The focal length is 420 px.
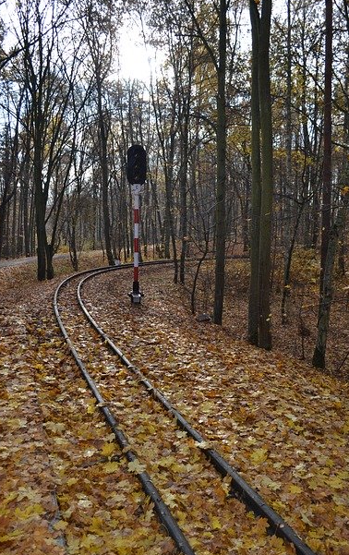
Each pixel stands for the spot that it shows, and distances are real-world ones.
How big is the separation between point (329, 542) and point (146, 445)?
2.30 m

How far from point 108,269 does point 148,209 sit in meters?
20.4

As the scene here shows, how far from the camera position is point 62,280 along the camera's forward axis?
63.0 feet

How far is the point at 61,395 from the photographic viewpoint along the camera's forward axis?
21.8 ft

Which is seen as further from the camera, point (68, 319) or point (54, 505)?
point (68, 319)

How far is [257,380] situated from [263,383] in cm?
16

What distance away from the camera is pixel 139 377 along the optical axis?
24.5 feet

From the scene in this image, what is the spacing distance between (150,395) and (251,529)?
10.2ft

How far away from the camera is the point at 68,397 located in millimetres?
6636

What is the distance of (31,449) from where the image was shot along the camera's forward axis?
490 cm

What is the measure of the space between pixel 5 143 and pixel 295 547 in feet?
98.8

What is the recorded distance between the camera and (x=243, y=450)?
5.35 meters

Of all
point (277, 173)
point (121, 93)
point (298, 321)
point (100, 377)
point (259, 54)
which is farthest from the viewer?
point (121, 93)

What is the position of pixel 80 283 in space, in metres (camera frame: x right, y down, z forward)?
(-3.82, 0.23, 17.24)

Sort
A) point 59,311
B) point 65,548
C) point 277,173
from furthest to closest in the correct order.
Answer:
point 277,173
point 59,311
point 65,548

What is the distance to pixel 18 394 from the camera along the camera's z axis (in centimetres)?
640

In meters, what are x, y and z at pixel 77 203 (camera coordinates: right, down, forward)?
(-6.34, -4.80, 27.64)

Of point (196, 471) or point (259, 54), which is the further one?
point (259, 54)

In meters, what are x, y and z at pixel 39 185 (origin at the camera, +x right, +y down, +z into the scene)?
(-6.72, -4.58, 21.10)

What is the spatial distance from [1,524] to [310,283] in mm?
17967

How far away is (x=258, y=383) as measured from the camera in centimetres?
780

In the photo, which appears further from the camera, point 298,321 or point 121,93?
point 121,93

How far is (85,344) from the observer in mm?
9216
